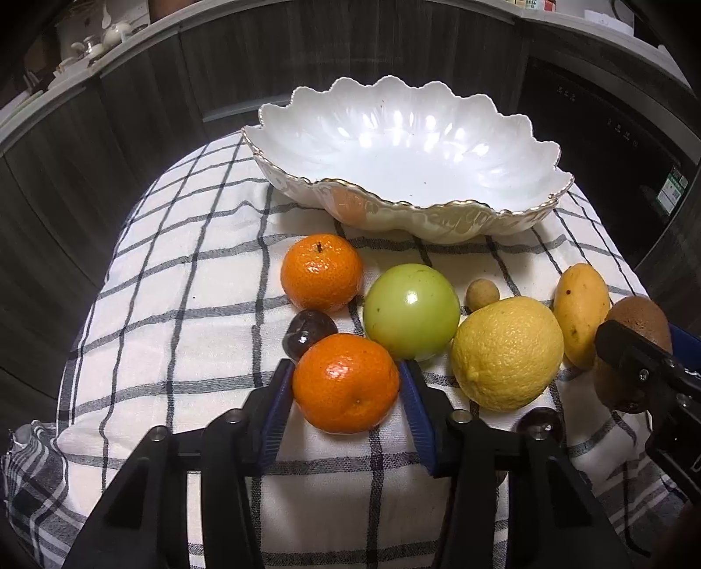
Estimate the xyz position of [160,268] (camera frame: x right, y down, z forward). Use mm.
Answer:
(-160, -25, 189)

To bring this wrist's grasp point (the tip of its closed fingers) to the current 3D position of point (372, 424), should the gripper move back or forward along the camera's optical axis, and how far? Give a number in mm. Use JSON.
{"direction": "back", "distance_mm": 26}

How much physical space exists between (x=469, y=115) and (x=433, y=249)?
8.50 inches

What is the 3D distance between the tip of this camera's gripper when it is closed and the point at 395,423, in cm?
3.8

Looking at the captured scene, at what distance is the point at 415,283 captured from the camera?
120 mm

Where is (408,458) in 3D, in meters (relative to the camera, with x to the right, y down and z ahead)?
(0.030, 0.079, 0.113)

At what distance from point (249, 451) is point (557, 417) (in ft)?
0.466

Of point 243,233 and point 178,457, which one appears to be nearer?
point 178,457

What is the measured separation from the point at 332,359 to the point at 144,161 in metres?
1.098

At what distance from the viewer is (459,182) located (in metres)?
0.227

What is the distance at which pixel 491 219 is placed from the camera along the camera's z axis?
0.125 metres

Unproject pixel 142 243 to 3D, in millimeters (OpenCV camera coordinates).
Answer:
(-205, -55, 210)

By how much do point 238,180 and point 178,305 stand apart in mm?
157

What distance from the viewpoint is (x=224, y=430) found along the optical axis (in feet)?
0.226

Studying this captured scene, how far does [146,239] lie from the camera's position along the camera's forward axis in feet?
0.694

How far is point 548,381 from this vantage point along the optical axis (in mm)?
92

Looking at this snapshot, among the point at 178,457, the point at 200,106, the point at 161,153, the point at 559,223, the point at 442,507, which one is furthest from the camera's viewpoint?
the point at 161,153

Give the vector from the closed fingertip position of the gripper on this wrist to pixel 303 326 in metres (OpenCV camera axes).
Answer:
(-0.022, -0.020, 0.004)

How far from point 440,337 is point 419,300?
0.067 ft

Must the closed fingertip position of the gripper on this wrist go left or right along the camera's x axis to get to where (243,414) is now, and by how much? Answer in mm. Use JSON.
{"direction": "left", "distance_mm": 34}

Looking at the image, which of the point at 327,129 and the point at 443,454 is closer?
the point at 443,454

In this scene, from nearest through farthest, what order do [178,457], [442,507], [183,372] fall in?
[178,457]
[442,507]
[183,372]

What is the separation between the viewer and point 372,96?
0.275 meters

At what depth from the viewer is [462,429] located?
2.75 inches

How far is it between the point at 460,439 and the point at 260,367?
0.113 meters

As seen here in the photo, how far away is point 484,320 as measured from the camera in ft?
0.351

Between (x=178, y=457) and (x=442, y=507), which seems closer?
(x=178, y=457)
